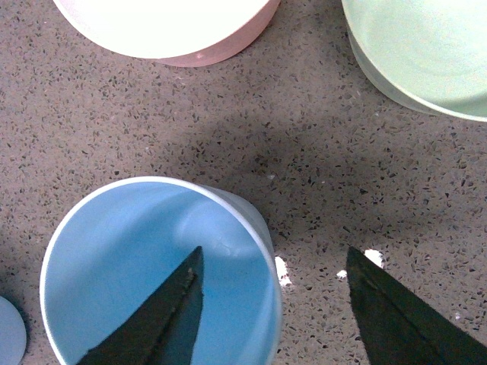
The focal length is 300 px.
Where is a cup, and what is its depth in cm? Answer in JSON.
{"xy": [119, 243], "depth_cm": 12.2}
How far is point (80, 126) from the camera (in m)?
0.18
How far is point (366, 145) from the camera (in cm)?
15.4
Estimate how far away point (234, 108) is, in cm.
16.4
